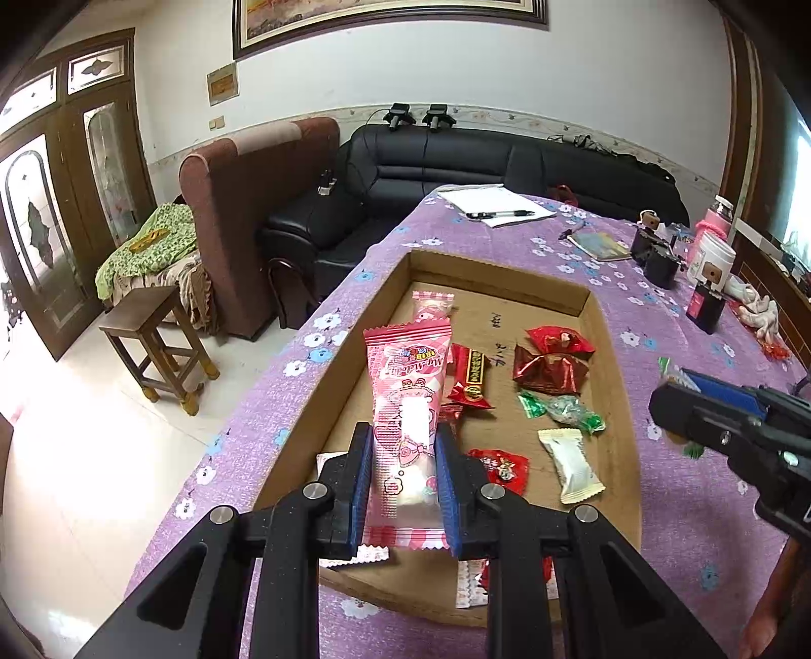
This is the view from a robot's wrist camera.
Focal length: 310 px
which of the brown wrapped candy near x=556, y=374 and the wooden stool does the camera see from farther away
Of the brown wrapped candy near x=556, y=374 and the wooden stool, the camera is farther from the wooden stool.
